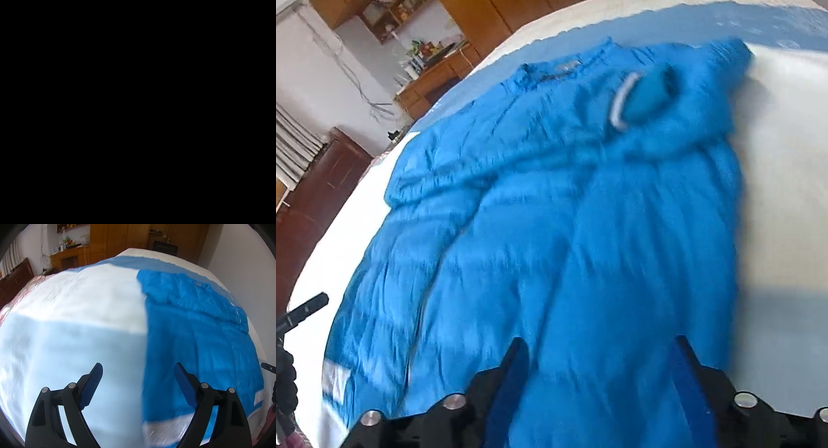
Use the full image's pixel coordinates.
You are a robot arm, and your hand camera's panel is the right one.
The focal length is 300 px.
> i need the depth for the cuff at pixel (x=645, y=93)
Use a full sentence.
The camera sees the cuff at pixel (x=645, y=93) at a depth of 22.4 centimetres.
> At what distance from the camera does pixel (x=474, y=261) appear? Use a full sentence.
From where the picture was taken, pixel (x=474, y=261) is about 22.9 centimetres away.
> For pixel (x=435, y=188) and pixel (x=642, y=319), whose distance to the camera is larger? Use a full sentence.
In terms of distance to the camera, between pixel (x=435, y=188) and pixel (x=642, y=319) the larger belongs to pixel (x=435, y=188).
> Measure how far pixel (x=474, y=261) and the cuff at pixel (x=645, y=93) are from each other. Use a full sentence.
Measured point to point, pixel (x=474, y=261) and the cuff at pixel (x=645, y=93) are 19.1 centimetres apart.
